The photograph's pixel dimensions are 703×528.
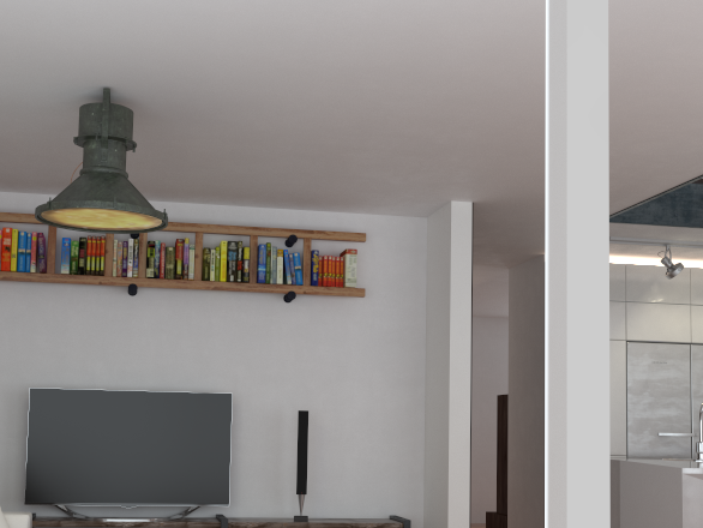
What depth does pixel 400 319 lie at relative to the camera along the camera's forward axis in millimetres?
7124

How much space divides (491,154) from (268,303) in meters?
2.01

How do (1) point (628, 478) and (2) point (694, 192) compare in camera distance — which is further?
(2) point (694, 192)

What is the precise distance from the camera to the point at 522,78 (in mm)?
4471

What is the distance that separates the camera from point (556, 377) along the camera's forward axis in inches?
81.0

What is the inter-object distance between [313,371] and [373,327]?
19.9 inches

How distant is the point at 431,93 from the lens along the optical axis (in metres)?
4.67

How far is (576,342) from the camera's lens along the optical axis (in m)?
2.02

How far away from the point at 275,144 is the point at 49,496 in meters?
2.58

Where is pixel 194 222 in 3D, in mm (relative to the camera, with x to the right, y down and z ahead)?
(-1019, -267, 6932)

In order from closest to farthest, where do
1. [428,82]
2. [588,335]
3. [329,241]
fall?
[588,335]
[428,82]
[329,241]

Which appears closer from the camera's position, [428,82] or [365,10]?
[365,10]

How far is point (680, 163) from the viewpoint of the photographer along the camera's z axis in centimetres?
577

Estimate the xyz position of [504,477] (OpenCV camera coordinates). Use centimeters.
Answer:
(135, 188, 931)

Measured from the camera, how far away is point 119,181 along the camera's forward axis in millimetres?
4602

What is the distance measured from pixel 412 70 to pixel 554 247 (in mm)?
2413

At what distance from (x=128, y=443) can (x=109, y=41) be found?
3.06 m

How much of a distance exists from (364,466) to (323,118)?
275 centimetres

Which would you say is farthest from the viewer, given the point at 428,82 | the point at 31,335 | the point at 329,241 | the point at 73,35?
the point at 329,241

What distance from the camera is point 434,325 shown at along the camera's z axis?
6.95 meters

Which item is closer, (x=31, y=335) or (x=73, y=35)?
(x=73, y=35)

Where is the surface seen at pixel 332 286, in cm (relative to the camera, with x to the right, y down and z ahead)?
(-12, 15, 690)

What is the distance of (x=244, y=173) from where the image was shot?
614 centimetres
